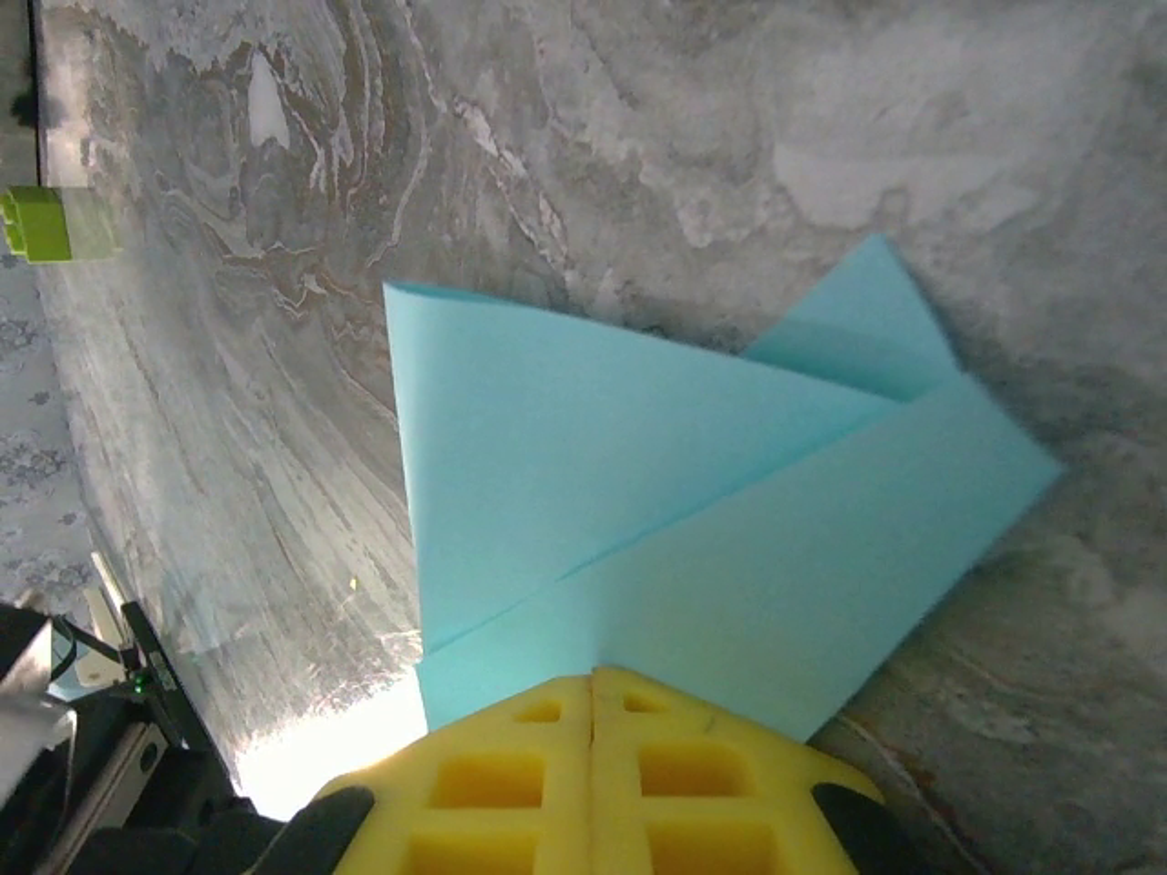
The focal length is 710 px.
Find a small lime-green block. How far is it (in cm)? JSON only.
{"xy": [33, 214], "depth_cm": 36.5}
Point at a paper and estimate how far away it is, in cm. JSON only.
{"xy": [726, 527], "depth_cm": 7.1}
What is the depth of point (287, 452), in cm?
17.6
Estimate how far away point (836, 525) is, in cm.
6.2
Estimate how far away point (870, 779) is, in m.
0.066
